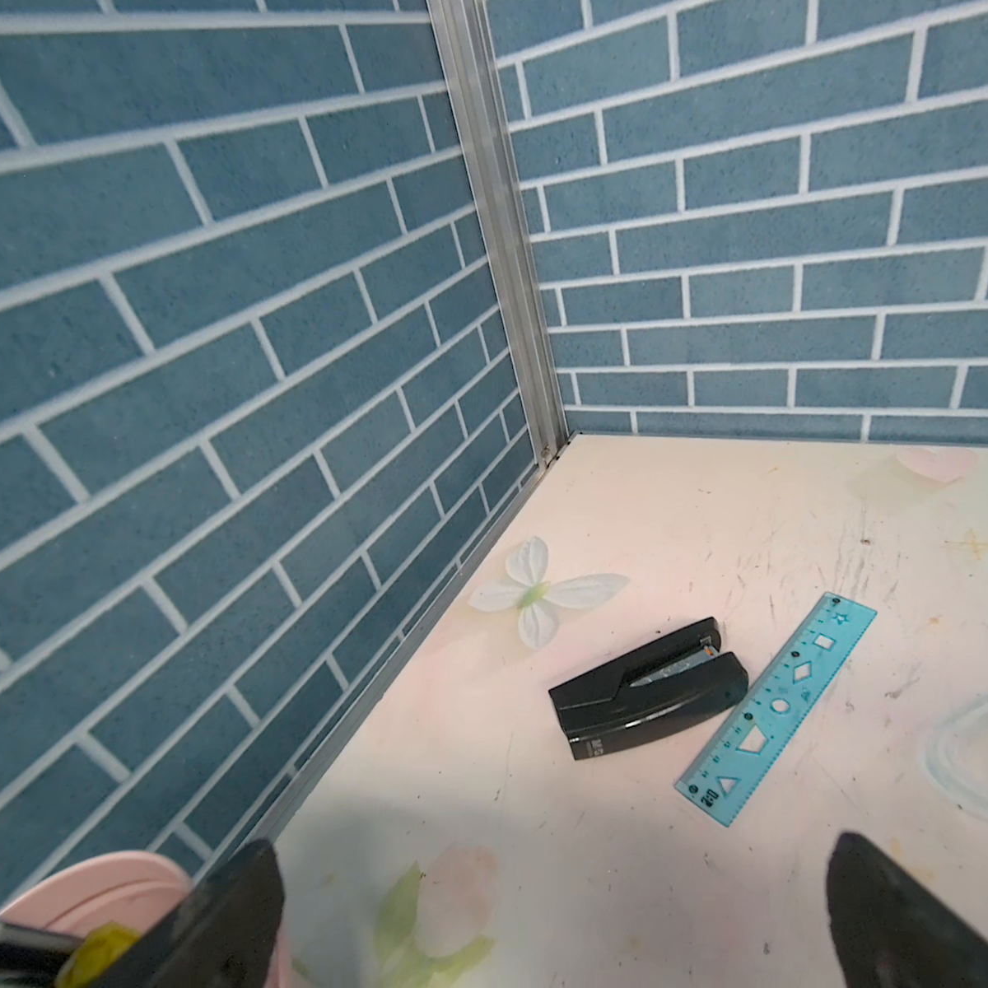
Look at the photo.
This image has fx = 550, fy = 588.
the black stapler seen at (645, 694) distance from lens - 28.8 cm
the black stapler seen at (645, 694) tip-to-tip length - 9.8 cm
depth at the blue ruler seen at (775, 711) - 29.3 cm
